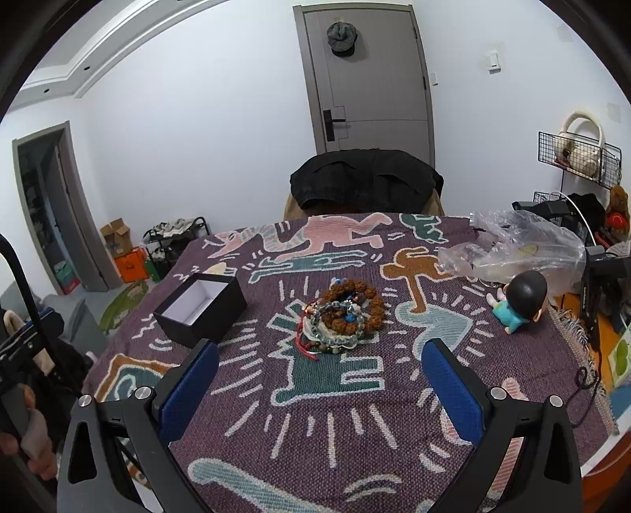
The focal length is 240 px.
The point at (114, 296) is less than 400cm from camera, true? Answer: yes
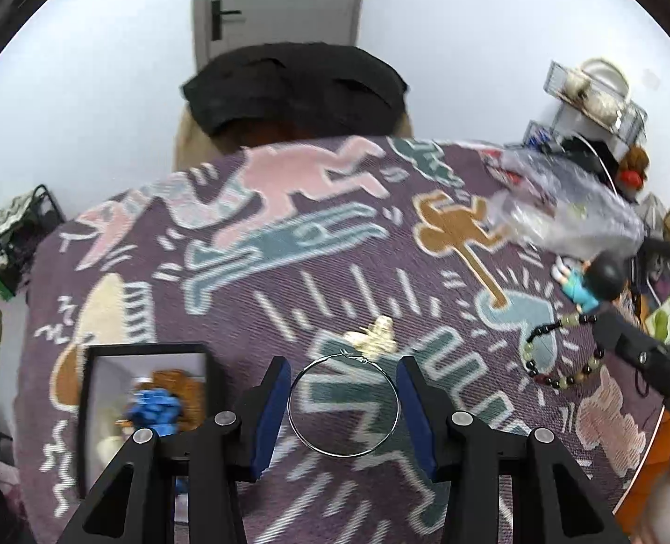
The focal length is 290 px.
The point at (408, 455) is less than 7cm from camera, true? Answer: no
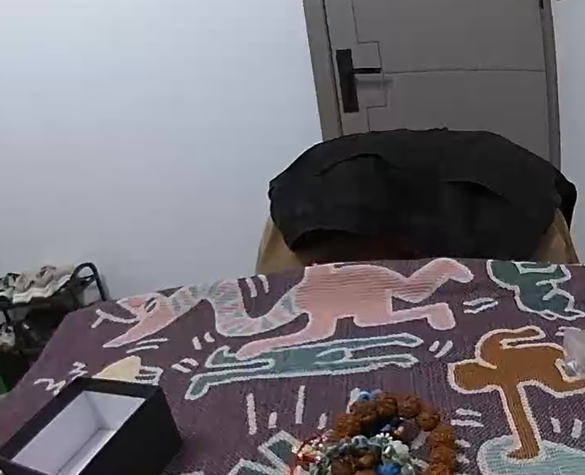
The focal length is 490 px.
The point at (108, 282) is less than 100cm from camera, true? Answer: no
